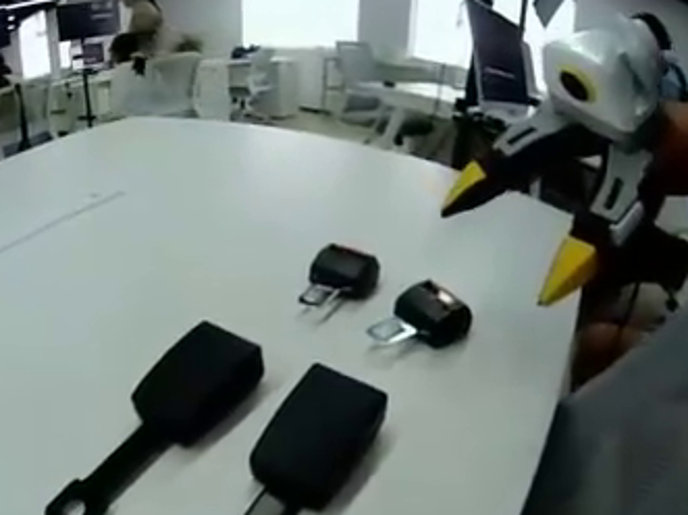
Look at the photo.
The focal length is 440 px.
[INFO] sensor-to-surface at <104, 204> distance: 20.2 inches
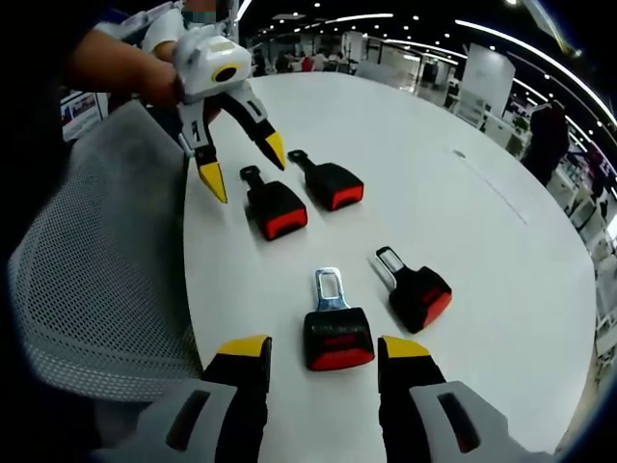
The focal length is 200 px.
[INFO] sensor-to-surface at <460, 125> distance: 25.6 inches
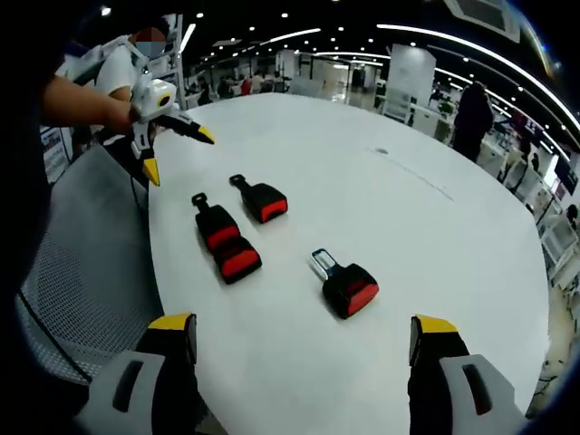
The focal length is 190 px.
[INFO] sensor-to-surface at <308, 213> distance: 12.5 inches
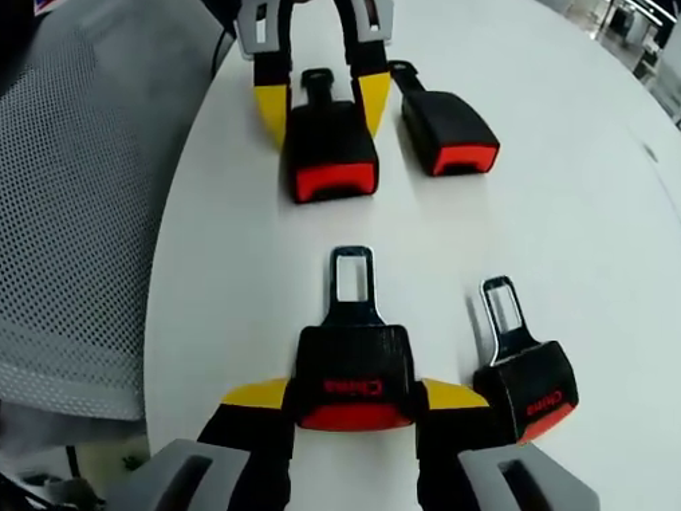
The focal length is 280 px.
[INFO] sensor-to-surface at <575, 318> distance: 5.8 inches
